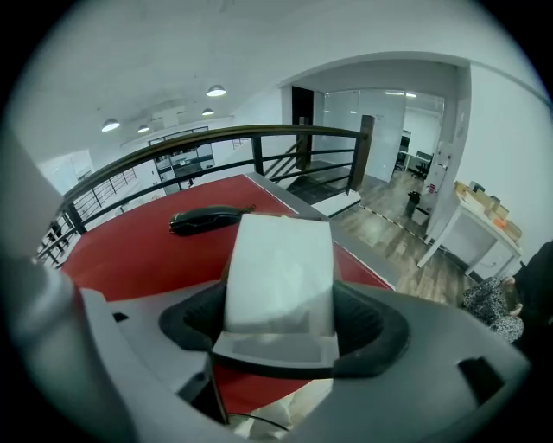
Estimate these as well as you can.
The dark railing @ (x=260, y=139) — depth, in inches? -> 32.5 inches
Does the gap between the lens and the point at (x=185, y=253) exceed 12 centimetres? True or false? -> true
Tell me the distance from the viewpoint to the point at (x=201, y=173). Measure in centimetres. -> 74.9 centimetres
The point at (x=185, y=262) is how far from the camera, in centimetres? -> 25.3 centimetres
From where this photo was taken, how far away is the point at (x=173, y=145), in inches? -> 20.7 inches
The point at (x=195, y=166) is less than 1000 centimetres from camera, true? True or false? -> true
